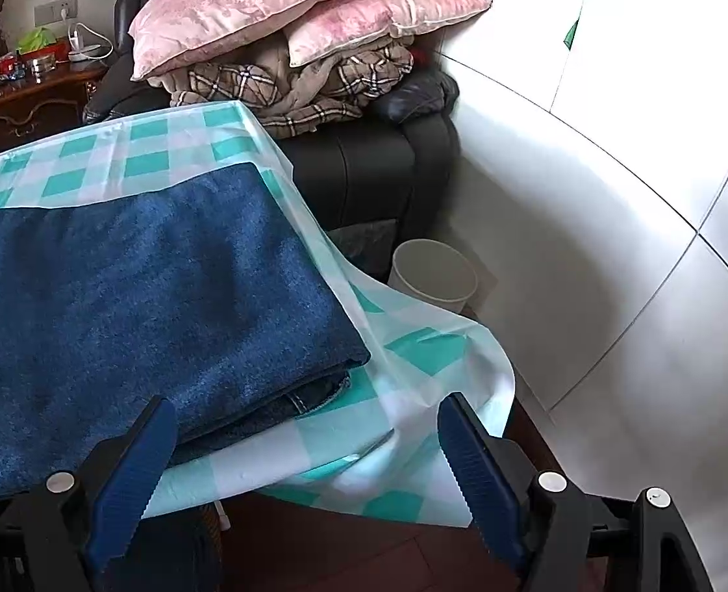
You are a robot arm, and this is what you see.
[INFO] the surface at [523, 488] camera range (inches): 3
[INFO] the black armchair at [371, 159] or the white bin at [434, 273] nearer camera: black armchair
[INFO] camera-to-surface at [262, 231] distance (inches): 11
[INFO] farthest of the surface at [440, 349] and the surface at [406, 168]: surface at [406, 168]
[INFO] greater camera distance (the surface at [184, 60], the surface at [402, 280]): surface at [402, 280]
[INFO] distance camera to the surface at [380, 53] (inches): 31
